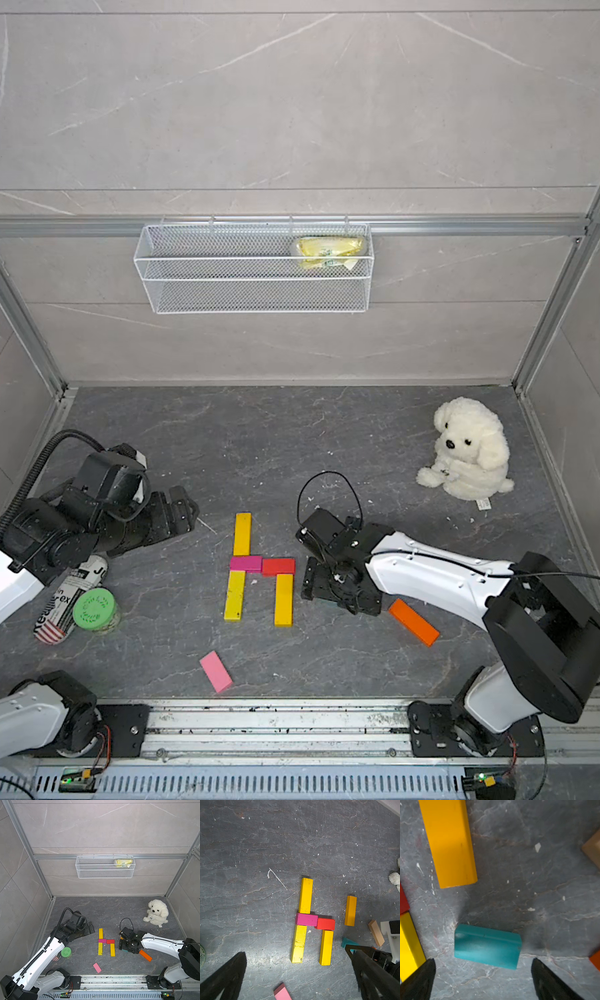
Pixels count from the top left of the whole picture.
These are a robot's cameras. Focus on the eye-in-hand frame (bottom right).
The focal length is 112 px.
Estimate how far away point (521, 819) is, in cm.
8.2
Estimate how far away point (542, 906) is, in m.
0.098
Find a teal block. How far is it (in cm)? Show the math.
Pixel: (486, 945)
Edge pixels: (454, 940), (520, 952)
Apparent size = √((520 - 454)² + (952 - 940)²) = 67 px
Real size ≈ 6.0 cm
Distance = focal length × real size / apparent size = 112 × 6.0 / 67 = 10.0 cm
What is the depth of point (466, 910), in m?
0.110
